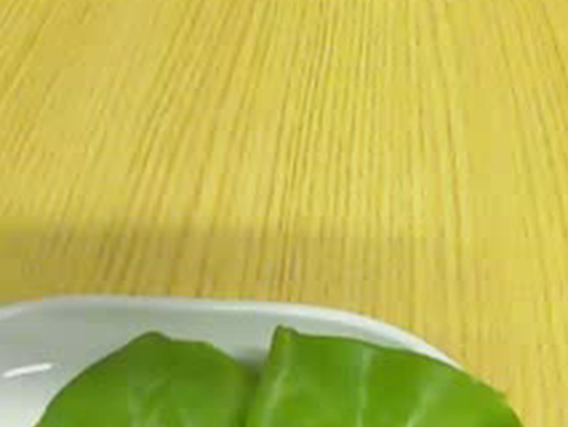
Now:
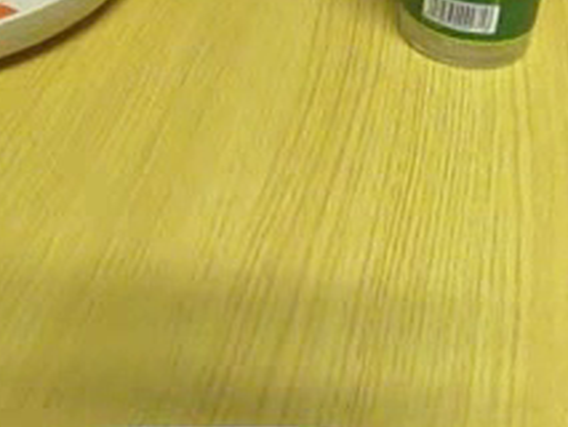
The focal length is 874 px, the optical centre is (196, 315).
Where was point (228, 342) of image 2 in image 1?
[125, 224]
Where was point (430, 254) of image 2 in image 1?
[350, 128]
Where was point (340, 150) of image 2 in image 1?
[240, 33]
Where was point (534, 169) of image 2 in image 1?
[455, 47]
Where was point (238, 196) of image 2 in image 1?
[130, 79]
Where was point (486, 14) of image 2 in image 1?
out of view
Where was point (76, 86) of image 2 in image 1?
out of view
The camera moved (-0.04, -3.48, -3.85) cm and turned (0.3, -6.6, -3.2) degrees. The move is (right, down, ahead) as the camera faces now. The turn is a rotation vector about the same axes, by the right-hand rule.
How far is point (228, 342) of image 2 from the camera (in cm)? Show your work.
Match in image 1: (125, 224)
Lens distortion: too large to triangulate
Depth ~ 26.0 cm
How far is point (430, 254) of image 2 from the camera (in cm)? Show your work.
Match in image 1: (350, 128)
Lens distortion: too large to triangulate
Depth ~ 27.8 cm
